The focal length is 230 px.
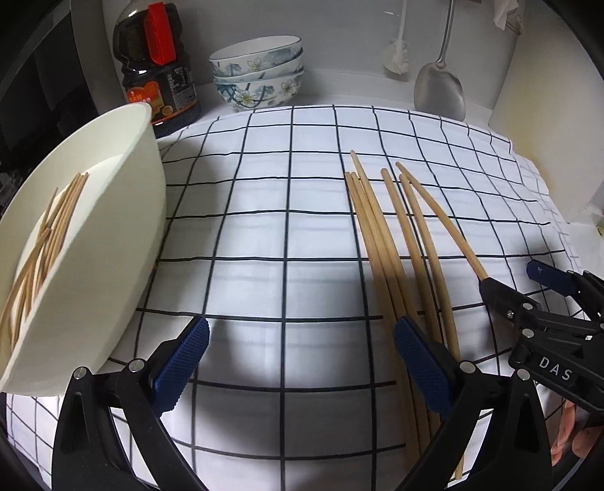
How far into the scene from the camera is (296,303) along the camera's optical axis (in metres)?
0.130

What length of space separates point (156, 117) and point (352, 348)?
0.334m

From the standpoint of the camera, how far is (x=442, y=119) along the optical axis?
223 mm

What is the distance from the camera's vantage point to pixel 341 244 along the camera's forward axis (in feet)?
0.495

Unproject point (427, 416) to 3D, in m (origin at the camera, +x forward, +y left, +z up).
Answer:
(0.089, -0.069, -0.090)

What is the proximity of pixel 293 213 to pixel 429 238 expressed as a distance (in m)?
0.101

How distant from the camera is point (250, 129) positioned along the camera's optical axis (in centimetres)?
21.5

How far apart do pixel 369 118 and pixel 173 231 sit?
229 millimetres

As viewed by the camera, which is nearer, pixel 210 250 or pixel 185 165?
pixel 210 250

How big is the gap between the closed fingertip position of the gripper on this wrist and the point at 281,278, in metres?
0.024

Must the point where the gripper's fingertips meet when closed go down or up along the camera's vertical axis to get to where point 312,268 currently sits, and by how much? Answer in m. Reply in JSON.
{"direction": "up", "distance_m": 0.025}

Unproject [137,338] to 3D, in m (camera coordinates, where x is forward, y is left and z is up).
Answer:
(0.112, 0.104, -0.054)

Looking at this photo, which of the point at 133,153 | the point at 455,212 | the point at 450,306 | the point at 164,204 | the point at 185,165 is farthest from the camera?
the point at 185,165

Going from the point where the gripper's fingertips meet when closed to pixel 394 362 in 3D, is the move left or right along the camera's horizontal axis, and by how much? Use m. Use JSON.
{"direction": "right", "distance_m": 0.051}

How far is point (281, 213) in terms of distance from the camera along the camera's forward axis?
0.164 m

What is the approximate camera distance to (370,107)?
0.227m

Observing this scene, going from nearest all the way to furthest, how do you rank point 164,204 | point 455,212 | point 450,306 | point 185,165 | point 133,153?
point 133,153
point 450,306
point 164,204
point 455,212
point 185,165

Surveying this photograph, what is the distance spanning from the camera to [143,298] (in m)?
0.128

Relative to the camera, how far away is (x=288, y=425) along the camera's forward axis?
3.63 inches

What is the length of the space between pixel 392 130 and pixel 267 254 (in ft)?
0.650

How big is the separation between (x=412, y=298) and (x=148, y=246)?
6.50 inches

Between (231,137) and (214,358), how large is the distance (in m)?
0.207

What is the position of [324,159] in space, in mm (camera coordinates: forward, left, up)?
(201, -21, 85)

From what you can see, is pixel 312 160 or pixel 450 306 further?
pixel 312 160

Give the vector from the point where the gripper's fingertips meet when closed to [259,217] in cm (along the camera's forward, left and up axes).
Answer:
(3.2, 3.0, 6.0)

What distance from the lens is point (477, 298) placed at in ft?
0.416
